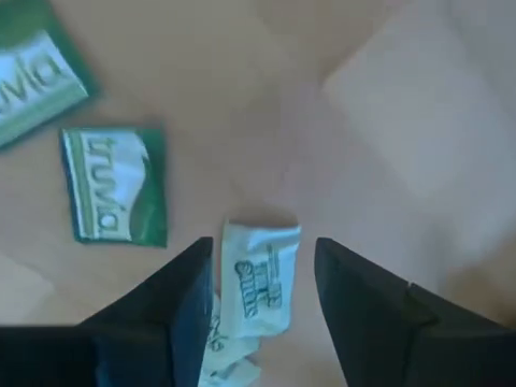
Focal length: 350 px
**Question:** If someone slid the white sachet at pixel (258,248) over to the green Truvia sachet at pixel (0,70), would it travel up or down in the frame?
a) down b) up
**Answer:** b

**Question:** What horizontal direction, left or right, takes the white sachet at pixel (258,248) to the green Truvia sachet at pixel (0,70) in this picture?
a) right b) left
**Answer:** b

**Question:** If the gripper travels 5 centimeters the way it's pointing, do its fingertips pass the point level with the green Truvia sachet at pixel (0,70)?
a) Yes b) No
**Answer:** a

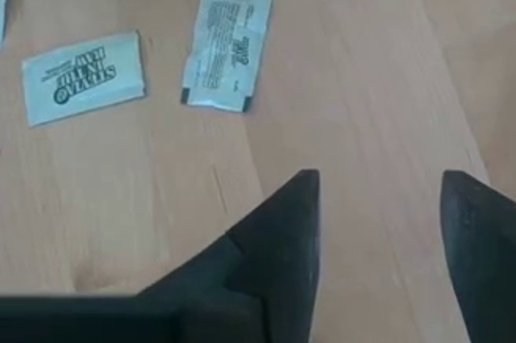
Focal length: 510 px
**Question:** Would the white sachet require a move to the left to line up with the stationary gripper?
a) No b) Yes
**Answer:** a

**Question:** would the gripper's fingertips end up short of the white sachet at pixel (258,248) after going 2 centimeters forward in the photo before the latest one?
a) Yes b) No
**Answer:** a

